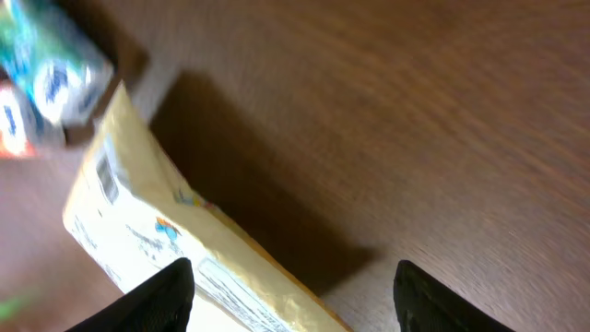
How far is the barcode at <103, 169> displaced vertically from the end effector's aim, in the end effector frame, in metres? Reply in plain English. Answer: Move 0.003 m up.
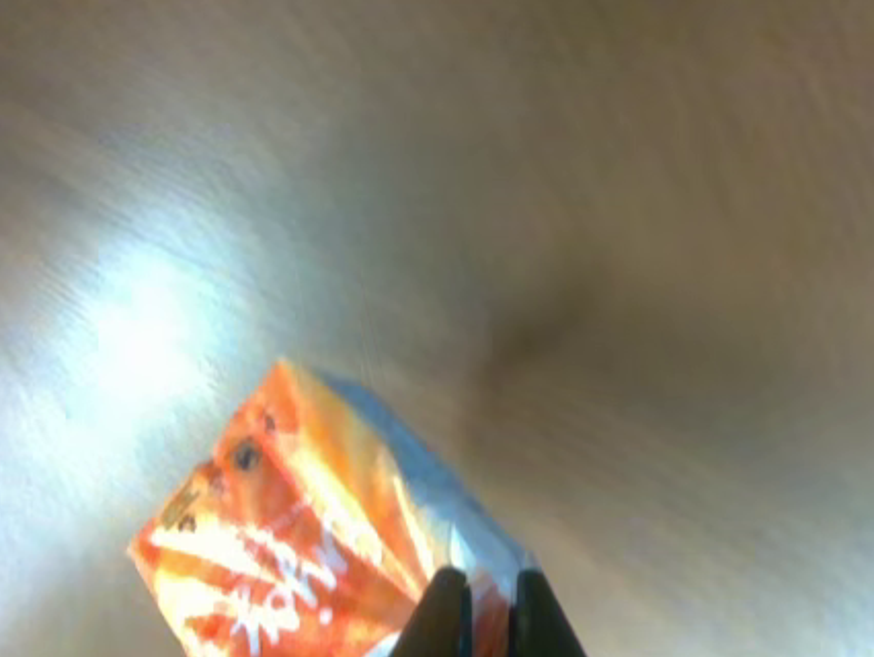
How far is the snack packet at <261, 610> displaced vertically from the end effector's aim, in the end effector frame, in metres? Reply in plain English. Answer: Move 0.028 m down.
